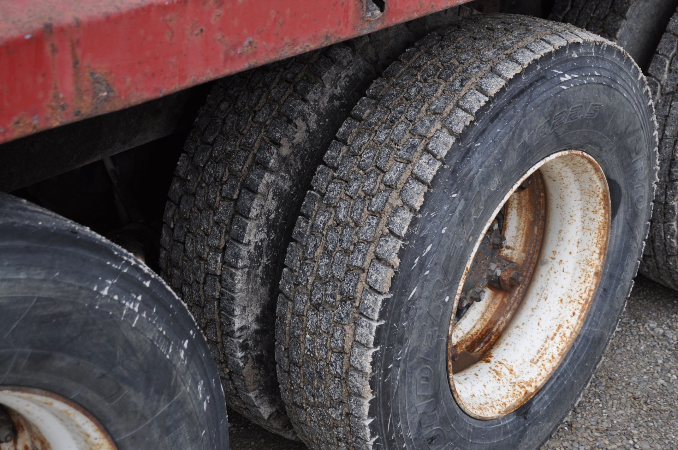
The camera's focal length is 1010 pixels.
the rusty wheel rim at (528, 285) distance from lens (meters): 2.1
object length the rusty wheel rim at (528, 285) (meters): 0.6
